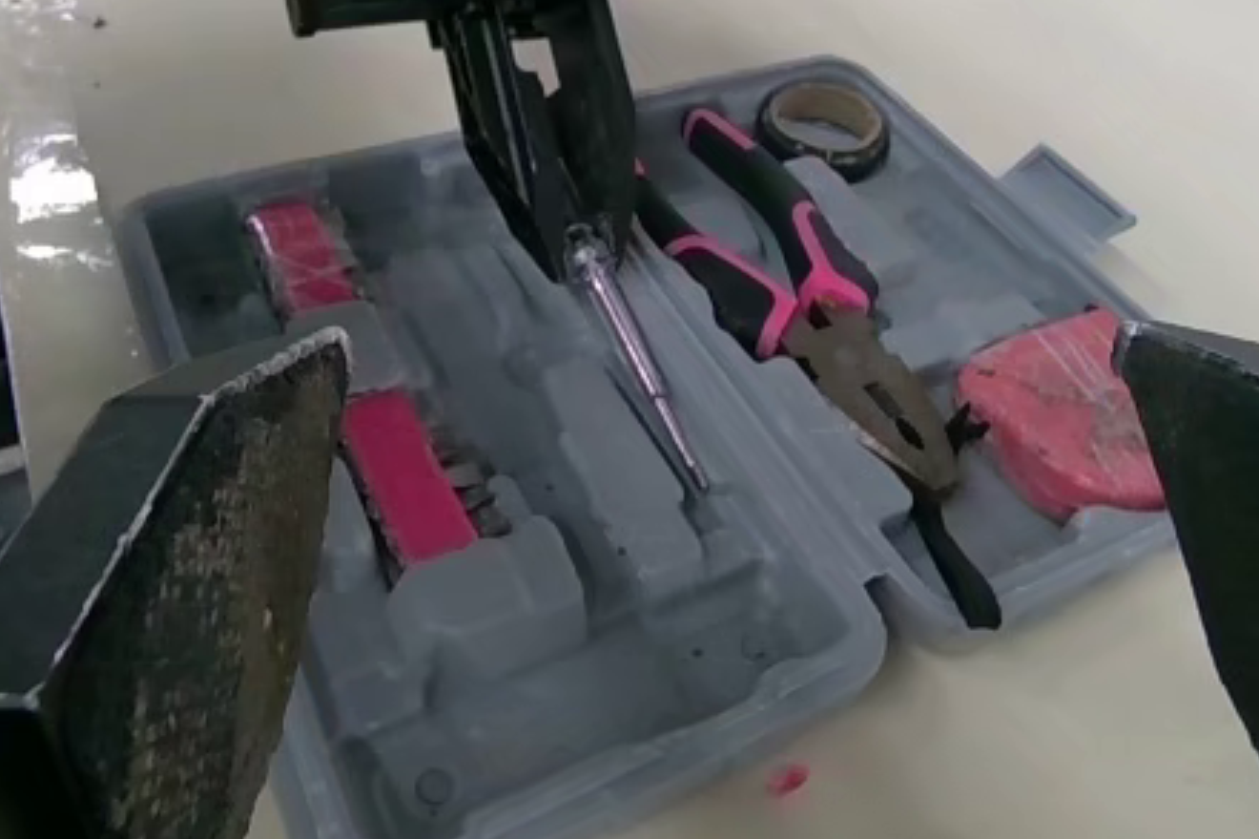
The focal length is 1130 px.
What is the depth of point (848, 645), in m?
0.226
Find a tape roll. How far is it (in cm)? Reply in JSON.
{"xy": [802, 121], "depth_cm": 37.2}
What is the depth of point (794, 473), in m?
0.259
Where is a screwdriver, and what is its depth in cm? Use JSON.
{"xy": [590, 264], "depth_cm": 28.3}
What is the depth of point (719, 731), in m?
0.210
